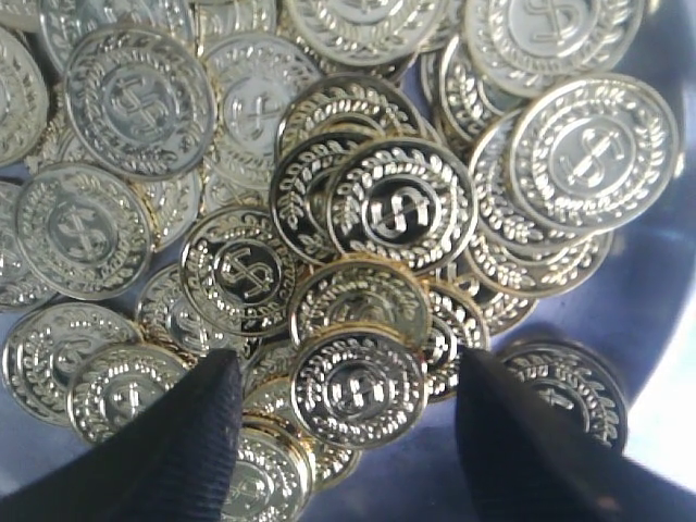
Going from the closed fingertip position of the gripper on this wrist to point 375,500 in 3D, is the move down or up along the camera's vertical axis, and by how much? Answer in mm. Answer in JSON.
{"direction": "down", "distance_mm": 38}

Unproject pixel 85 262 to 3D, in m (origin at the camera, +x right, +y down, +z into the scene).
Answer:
(-0.062, 0.005, 0.128)

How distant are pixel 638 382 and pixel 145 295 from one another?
0.12 meters

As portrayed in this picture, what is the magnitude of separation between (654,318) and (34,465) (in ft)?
0.54

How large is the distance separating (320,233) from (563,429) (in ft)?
0.21

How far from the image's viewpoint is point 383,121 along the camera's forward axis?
0.11 metres

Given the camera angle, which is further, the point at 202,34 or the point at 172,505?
the point at 202,34

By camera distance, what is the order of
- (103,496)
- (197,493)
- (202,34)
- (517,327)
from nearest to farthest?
(103,496)
(197,493)
(202,34)
(517,327)

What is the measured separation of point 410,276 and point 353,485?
64 mm

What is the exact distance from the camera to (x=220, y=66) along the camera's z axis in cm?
11.3

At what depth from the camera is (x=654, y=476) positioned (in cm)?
7.2

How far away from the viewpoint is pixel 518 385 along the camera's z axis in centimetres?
9.9

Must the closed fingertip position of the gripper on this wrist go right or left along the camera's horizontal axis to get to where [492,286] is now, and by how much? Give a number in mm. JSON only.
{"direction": "right", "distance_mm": 33}

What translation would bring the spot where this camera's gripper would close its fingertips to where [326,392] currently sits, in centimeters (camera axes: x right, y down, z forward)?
(-0.6, 0.2, 0.7)

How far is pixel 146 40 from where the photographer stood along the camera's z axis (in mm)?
111

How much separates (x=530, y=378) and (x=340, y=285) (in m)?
0.05

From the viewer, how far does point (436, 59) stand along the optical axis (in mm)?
110

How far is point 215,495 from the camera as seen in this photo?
0.330ft

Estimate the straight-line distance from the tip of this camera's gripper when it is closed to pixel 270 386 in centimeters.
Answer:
2.5

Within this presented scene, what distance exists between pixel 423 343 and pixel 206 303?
0.174 feet

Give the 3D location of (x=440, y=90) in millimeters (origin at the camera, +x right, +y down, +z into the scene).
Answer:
(20, -31, 111)

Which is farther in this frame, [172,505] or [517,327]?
[517,327]

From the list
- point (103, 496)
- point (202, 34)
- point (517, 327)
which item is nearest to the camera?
point (103, 496)

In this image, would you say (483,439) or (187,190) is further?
(187,190)

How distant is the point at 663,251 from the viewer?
4.94 inches

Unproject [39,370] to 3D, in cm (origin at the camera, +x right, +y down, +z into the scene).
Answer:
(-7.7, 3.3, 13.7)

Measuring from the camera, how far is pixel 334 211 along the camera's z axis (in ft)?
0.39
